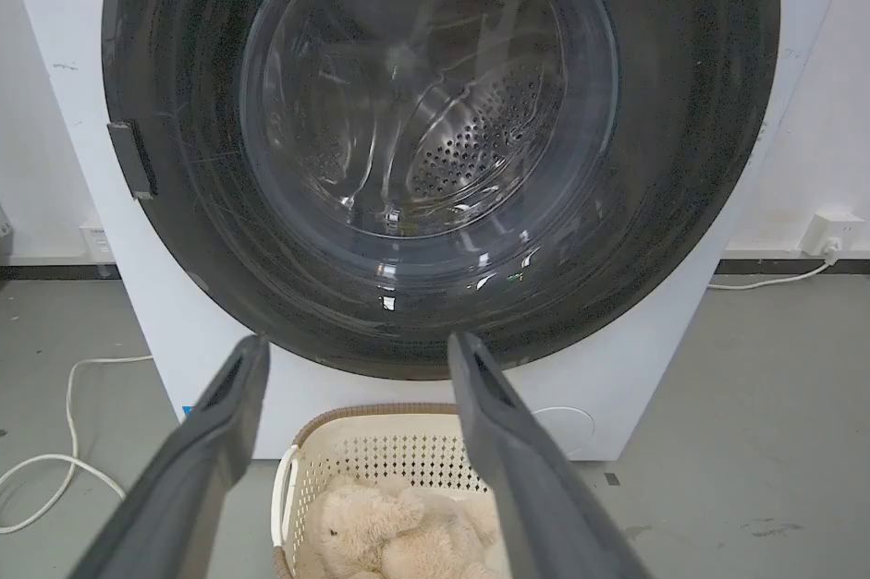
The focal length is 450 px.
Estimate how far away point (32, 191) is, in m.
0.971
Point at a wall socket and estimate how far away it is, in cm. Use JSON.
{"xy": [832, 224], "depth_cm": 92.1}
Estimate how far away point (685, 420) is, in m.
0.714
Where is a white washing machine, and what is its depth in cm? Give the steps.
Location: (393, 172)
Opposite edges: (105, 229), (732, 229)
Span in pixels = 732 - 105 = 627 px
Real span ≈ 58.7 cm
Depth = focal length * real span / span in pixels = 450 * 58.7 / 627 = 42.1 cm
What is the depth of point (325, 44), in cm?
36.0
